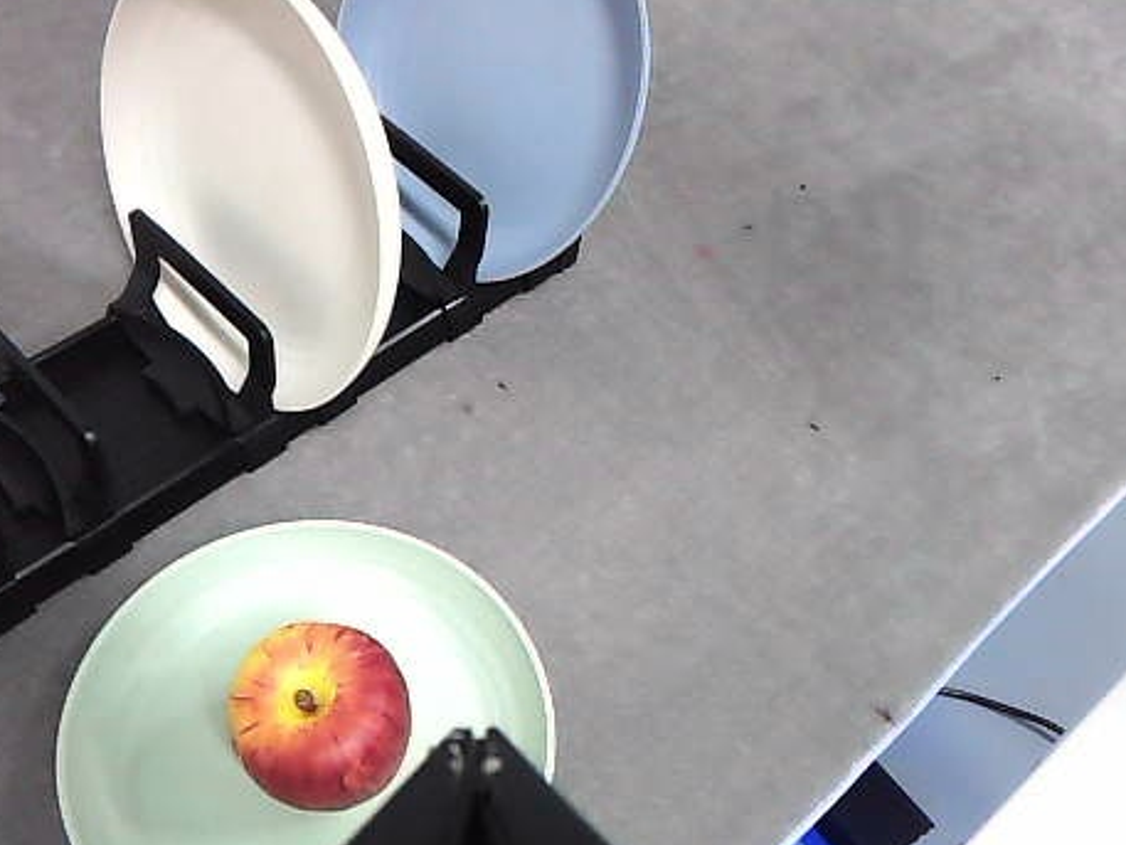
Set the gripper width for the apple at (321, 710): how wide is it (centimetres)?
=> Approx. 6.9 cm
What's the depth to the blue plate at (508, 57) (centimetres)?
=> Approx. 57.0 cm
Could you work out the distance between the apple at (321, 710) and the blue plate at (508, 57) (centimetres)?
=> Approx. 35.2 cm
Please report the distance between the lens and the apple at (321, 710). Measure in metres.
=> Approx. 0.419 m
